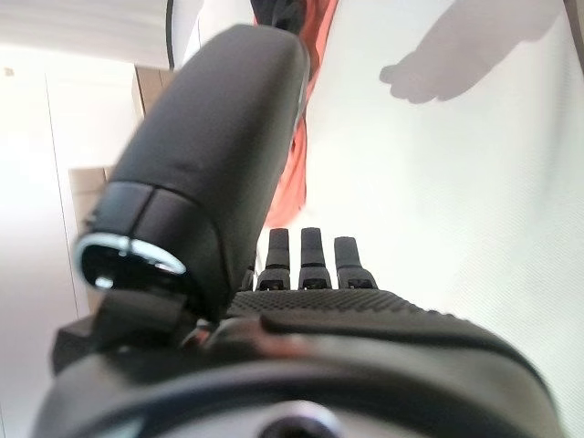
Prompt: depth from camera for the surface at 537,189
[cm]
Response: 29.4 cm

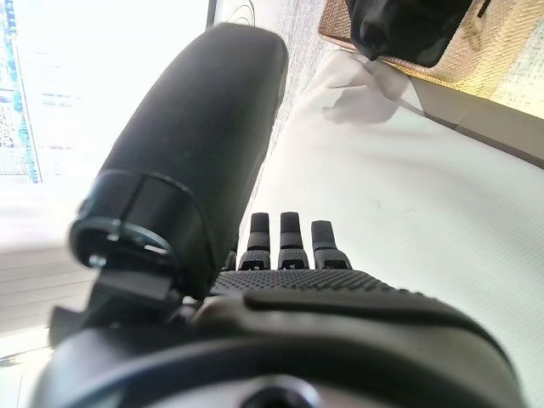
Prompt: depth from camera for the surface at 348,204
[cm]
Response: 45.5 cm

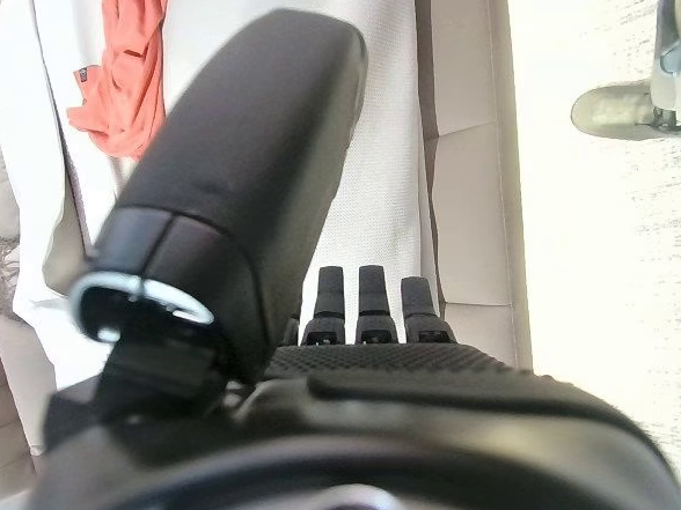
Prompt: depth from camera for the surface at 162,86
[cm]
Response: 49.6 cm

